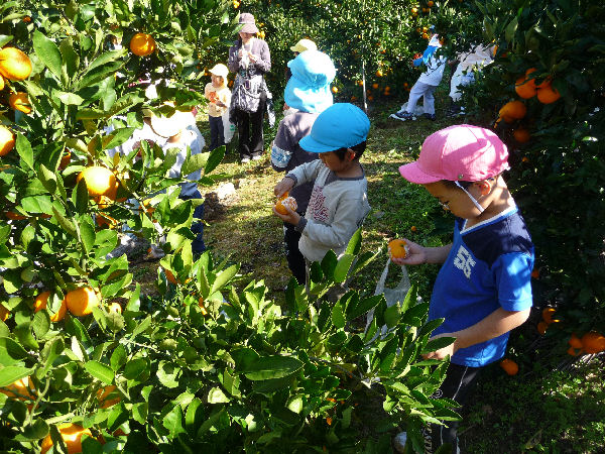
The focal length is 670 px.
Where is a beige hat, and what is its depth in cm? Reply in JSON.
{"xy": [170, 123], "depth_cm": 272.2}
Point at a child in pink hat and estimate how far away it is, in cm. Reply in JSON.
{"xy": [472, 257], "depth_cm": 162.3}
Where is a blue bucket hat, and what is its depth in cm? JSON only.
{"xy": [337, 129], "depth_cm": 205.0}
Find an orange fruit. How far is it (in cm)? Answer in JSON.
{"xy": [98, 180], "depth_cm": 118.0}
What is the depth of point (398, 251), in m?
1.883
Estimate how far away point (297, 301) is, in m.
1.171
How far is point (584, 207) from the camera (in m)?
1.743
